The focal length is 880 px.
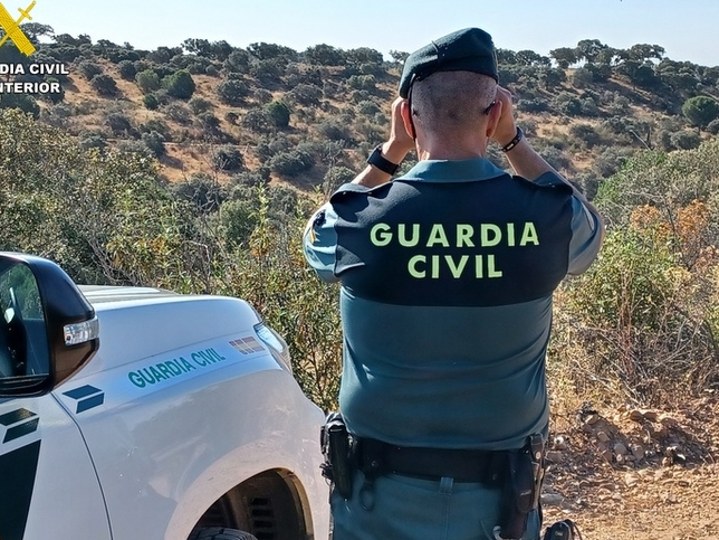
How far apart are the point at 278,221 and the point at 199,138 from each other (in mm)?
24177

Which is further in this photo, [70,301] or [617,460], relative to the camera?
[617,460]

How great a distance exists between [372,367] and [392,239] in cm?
30

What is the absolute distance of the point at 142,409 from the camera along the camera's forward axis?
6.62 feet

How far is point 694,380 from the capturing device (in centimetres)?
645

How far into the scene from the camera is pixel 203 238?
20.8 ft

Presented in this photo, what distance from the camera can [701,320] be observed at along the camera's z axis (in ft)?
22.6

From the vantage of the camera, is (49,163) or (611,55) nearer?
(49,163)

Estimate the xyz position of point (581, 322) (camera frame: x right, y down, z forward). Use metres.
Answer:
(1.76, 0.42, 6.98)

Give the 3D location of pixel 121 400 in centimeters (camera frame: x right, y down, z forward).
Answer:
(-54, 29, 198)

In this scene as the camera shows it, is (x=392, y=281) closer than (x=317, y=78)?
Yes

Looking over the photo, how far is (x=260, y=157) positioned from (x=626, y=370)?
23.0 m

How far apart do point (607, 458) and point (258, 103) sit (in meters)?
32.1

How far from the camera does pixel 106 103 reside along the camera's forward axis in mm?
32549

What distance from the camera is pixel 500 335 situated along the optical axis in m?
1.93

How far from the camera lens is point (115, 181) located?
12088 millimetres

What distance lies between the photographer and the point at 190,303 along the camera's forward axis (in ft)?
8.27

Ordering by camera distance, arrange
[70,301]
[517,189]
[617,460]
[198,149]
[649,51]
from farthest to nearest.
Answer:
1. [649,51]
2. [198,149]
3. [617,460]
4. [517,189]
5. [70,301]

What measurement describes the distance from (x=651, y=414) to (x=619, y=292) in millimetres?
1366

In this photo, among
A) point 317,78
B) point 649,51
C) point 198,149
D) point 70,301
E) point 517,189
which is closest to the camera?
point 70,301

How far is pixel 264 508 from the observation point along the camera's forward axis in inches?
108

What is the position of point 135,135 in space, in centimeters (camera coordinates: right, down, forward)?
(-736, -441, 2912)

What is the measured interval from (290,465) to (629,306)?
4.72 m
